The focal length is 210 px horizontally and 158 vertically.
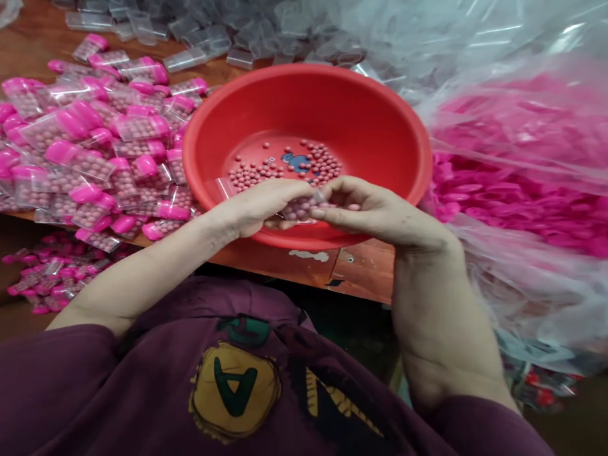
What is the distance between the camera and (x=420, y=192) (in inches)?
13.79

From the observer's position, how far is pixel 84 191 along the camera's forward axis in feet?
0.669

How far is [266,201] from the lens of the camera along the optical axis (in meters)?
0.201

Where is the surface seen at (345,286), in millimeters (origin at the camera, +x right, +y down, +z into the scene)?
(68, 140, 424)

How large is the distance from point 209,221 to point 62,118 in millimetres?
245

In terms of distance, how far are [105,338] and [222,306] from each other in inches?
7.11

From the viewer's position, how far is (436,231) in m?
0.258

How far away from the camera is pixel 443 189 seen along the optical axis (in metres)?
0.478

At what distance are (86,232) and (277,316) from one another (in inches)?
14.31

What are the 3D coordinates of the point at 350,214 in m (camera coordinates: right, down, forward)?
(0.044, -0.019, 0.247)

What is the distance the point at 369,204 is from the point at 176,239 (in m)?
0.210

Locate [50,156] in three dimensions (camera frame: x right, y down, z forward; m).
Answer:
(-0.283, -0.111, 0.166)

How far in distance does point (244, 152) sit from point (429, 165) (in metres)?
0.276

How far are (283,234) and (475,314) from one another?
0.223 metres

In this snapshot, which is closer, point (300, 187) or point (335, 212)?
point (300, 187)

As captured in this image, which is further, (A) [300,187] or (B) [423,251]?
(B) [423,251]

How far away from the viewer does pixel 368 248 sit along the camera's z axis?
0.454m

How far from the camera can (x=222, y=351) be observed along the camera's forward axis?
19.6cm

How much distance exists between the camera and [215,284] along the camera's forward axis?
0.380m

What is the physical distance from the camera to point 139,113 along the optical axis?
0.253 metres
